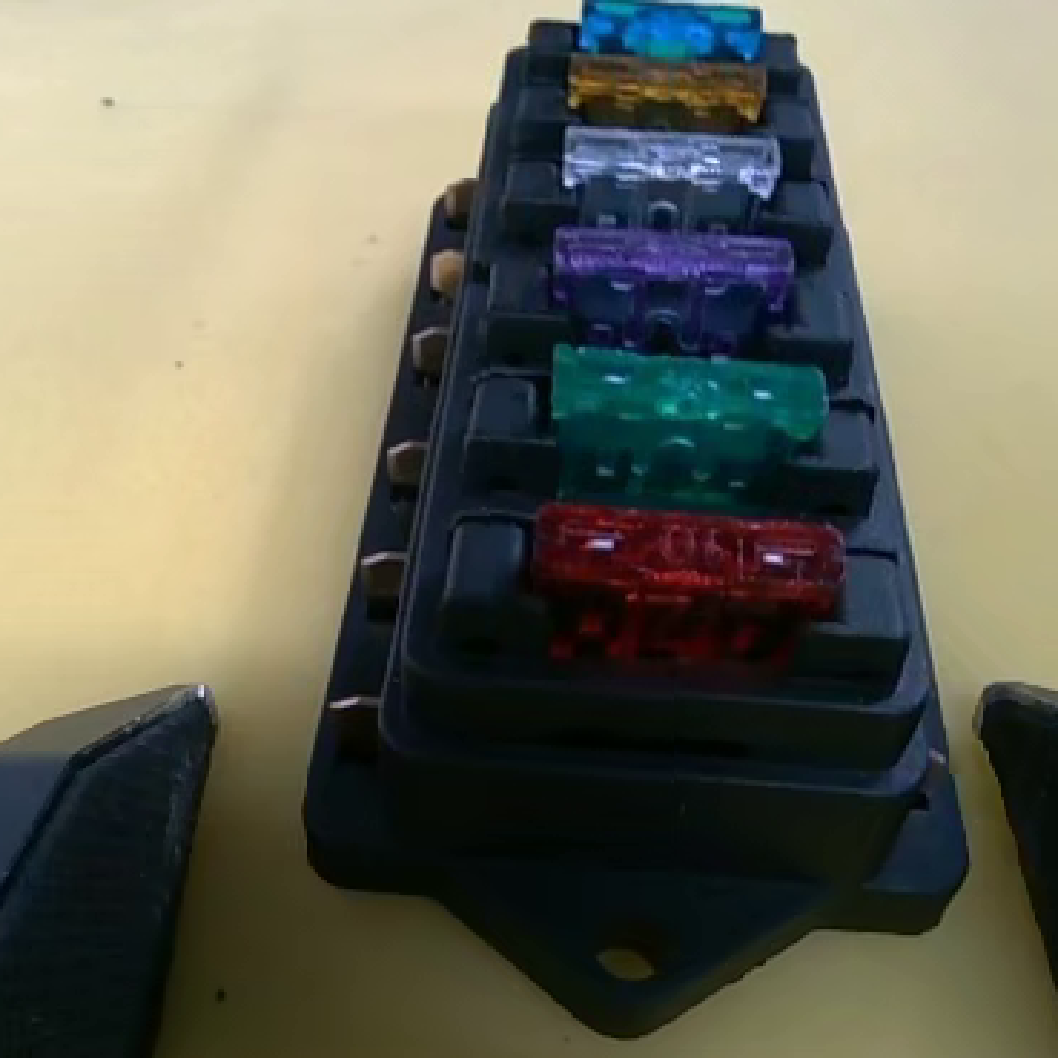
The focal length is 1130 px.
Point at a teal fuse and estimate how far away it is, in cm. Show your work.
Position in the image: (652, 428)
Opposite edges: (554, 420), (811, 442)
Size in the image = sqrt((811 - 554)^2 + (442 - 420)^2) = 258 px
Actual size ≈ 2.0 cm
Distance = focal length * actual size / size in the image = 1130 * 2.0 / 258 = 8.8 cm
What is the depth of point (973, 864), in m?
0.10
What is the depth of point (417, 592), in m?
0.09
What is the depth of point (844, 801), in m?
0.08
